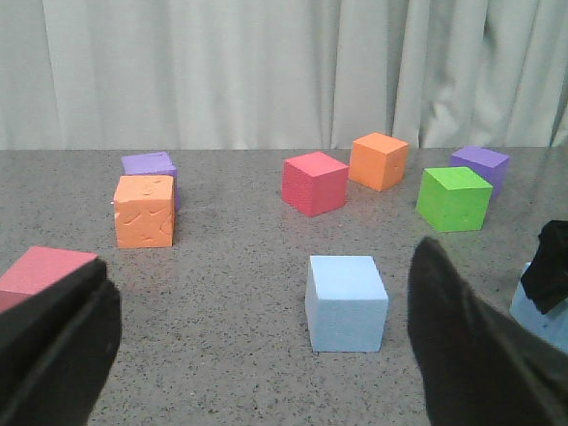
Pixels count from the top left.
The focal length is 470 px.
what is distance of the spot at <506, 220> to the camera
about 63.3 cm
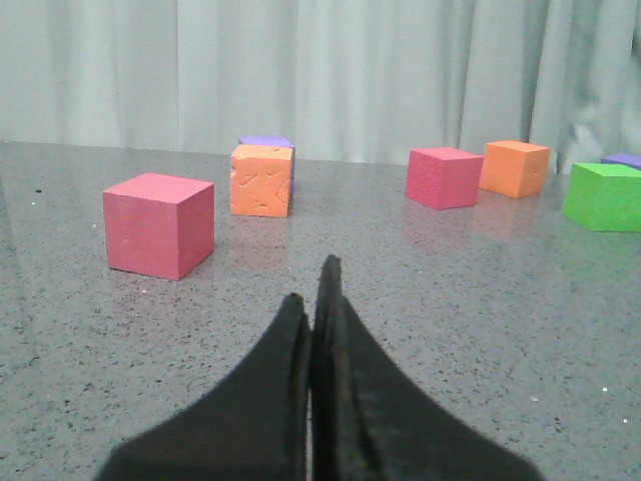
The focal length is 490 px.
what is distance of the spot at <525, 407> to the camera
about 25.7 cm
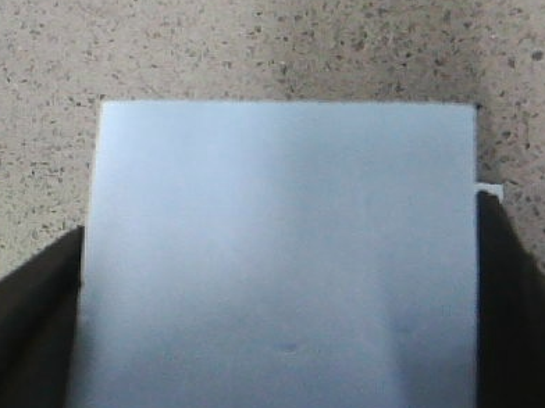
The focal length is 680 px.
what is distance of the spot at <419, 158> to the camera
about 9.4 cm
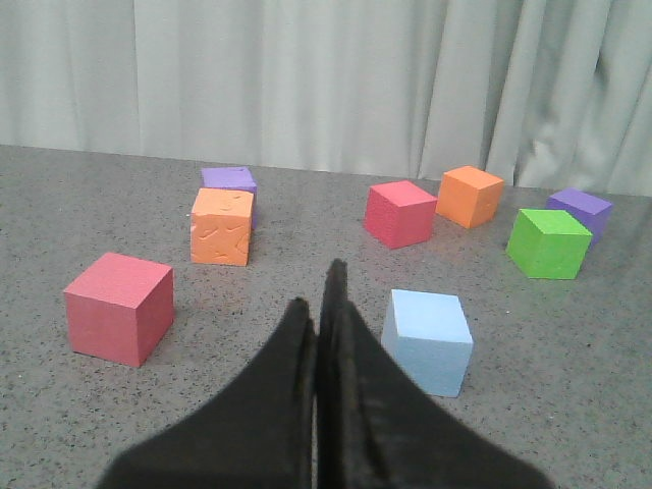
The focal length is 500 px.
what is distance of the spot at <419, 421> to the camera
about 7.1 cm
